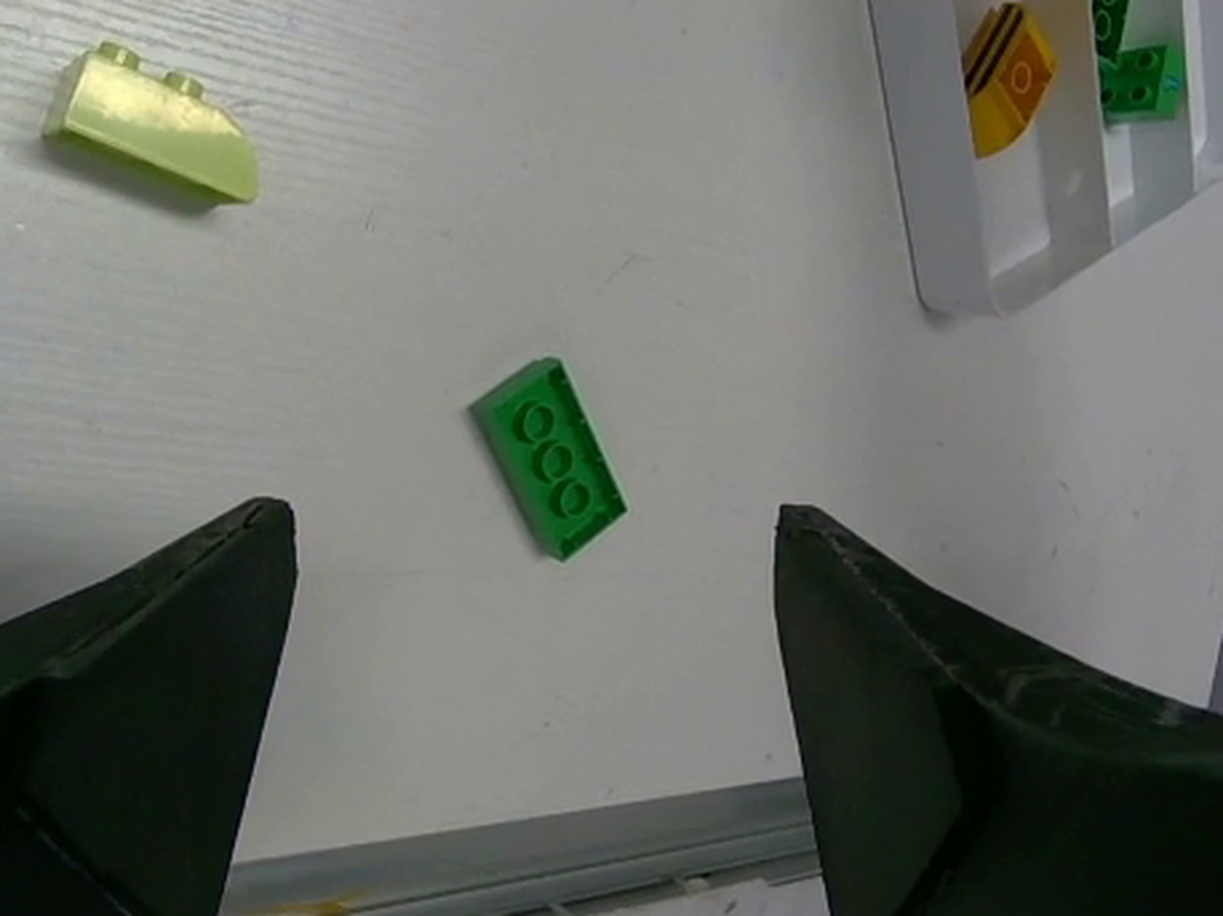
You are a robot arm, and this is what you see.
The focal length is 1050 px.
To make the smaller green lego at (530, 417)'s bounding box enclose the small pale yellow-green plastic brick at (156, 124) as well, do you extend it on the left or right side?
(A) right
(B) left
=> (B) left
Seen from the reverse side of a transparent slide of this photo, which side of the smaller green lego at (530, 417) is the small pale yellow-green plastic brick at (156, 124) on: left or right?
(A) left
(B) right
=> (B) right
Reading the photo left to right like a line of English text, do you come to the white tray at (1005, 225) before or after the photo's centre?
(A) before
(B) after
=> (B) after
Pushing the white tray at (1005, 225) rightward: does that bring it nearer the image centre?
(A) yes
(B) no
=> (B) no
